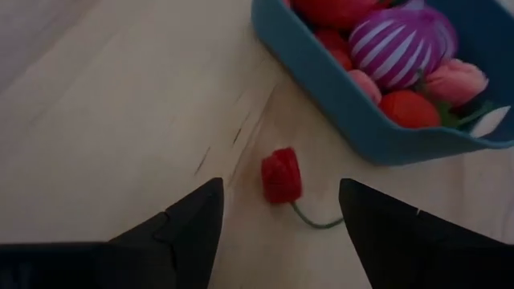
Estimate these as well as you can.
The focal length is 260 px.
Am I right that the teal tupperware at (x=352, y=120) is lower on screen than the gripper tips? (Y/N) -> N.
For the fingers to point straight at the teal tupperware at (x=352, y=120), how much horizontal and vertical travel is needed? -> You'd go 3.8 cm right and 2.3 cm up.
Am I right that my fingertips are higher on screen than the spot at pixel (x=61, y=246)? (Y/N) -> Y.
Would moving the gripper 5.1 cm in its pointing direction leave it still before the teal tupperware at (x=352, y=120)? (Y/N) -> N
